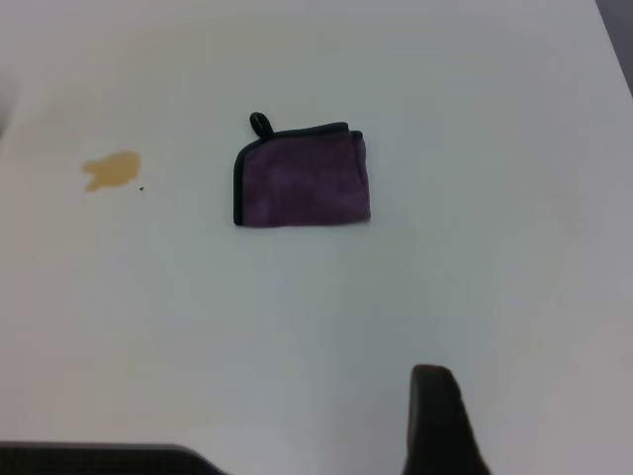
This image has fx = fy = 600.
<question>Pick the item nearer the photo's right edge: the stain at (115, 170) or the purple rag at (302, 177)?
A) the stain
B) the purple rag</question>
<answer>B</answer>
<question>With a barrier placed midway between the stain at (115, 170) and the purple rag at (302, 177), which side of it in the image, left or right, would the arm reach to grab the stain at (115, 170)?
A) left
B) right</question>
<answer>A</answer>
